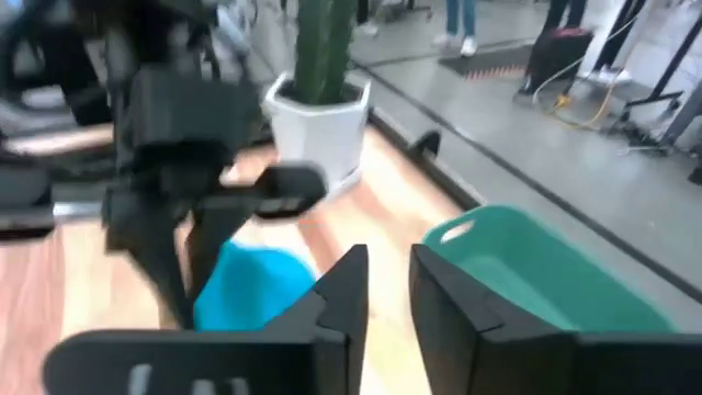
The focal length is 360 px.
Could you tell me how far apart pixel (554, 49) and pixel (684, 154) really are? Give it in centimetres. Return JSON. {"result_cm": 116.7}
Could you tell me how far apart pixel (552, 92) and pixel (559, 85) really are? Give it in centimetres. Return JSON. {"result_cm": 10.4}
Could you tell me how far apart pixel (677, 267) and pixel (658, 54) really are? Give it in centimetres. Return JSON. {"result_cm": 229.0}
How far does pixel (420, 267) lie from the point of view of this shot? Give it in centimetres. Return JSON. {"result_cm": 8.8}
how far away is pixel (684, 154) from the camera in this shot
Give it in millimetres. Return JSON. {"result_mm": 2260}
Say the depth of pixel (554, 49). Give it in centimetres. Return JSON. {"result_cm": 277.7}
